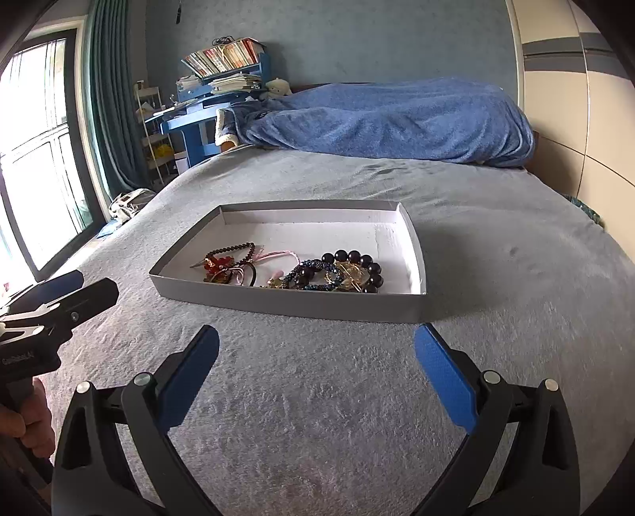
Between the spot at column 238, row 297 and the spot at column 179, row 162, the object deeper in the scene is the spot at column 179, row 162.
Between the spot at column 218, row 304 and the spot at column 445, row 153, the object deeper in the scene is the spot at column 445, row 153.
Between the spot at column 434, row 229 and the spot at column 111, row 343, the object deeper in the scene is the spot at column 434, row 229.
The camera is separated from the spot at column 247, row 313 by 9.1 inches.
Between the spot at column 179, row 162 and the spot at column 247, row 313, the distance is 80.9 inches.
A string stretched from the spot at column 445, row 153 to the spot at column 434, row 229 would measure 23.8 inches.
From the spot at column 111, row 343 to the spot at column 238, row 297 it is 6.7 inches.
